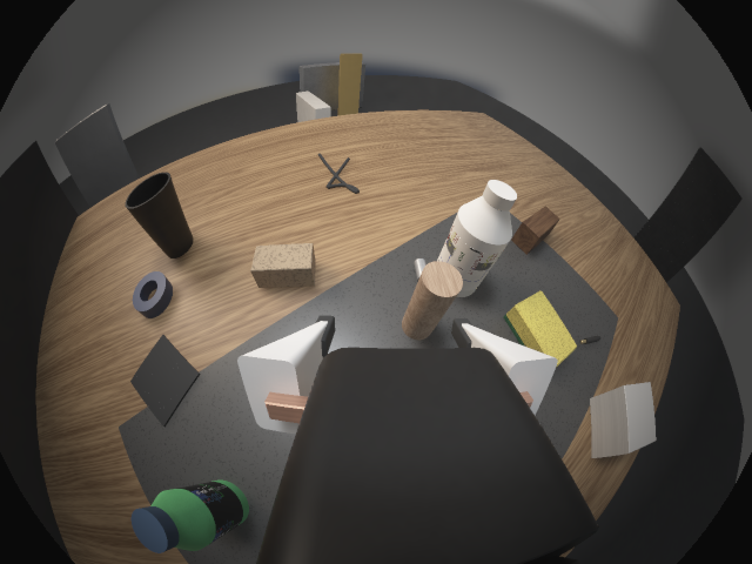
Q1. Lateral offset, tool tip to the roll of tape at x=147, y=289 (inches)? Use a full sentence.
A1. Taken left-right from the claw, the roll of tape at x=147, y=289 is located 12.5 inches left.

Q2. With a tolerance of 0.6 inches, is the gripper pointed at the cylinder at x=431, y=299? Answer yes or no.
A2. no

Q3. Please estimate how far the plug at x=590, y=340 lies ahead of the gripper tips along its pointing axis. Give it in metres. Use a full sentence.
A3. The forward offset of the plug at x=590, y=340 from the gripper's fingertips along the gripper's pointing direction is 0.112 metres.

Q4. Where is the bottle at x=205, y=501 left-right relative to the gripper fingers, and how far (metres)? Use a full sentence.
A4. Laterally, the bottle at x=205, y=501 lies away from the gripper tips by 0.129 metres left.

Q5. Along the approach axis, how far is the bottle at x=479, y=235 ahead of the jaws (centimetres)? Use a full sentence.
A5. Moving straight along its axis, the tool tip reaches the level of the bottle at x=479, y=235 after 9.9 centimetres.

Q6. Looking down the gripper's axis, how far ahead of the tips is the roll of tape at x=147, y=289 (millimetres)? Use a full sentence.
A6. The axial distance from the jaws to the roll of tape at x=147, y=289 is 108 millimetres.

